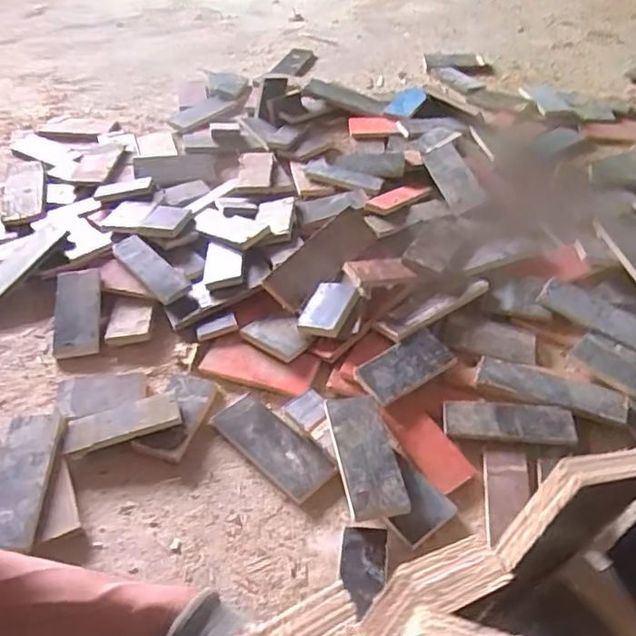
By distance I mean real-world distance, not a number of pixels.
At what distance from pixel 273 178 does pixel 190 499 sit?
62.9 centimetres

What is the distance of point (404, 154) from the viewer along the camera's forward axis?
1.174 m

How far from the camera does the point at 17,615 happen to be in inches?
13.78

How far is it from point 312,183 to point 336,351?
42.7 centimetres

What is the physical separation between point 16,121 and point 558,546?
144.5 cm

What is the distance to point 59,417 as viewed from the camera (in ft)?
2.427

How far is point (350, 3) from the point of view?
2010 millimetres

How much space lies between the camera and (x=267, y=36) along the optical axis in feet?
5.570

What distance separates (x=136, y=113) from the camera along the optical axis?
1.424 meters

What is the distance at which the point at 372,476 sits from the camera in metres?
0.652

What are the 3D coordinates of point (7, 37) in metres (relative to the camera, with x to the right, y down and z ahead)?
(-0.929, -0.839, 1.786)

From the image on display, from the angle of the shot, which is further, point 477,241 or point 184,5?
point 184,5

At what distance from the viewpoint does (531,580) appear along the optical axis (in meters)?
0.256

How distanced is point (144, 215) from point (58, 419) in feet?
1.378

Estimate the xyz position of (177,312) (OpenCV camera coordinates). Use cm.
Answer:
(-20.7, -0.9, 88.1)

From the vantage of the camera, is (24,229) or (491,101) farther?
(491,101)

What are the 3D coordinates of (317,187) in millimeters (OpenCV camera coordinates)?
(-1, -242, 1109)

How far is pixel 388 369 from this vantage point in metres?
0.770

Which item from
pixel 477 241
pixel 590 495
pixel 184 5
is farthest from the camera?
pixel 184 5

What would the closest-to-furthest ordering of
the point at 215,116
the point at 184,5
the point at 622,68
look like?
1. the point at 215,116
2. the point at 622,68
3. the point at 184,5

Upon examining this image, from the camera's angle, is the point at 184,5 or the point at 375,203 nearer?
the point at 375,203

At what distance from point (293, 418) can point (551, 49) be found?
4.656ft

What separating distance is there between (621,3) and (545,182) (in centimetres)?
122.3
